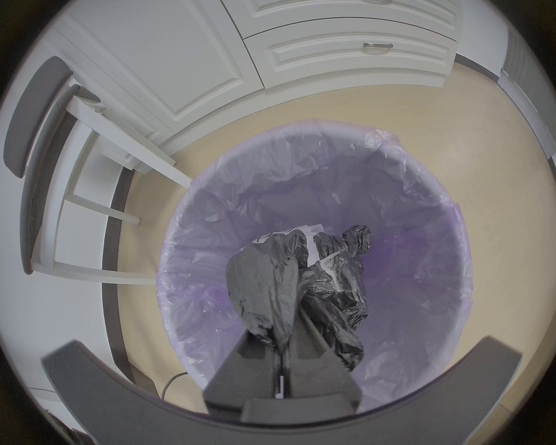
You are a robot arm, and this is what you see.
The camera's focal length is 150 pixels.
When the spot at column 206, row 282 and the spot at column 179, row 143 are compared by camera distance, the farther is the spot at column 179, row 143.
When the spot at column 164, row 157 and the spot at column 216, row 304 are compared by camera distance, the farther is the spot at column 164, row 157.
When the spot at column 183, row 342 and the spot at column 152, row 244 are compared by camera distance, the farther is the spot at column 152, row 244.
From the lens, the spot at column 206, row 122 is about 0.493 meters away.
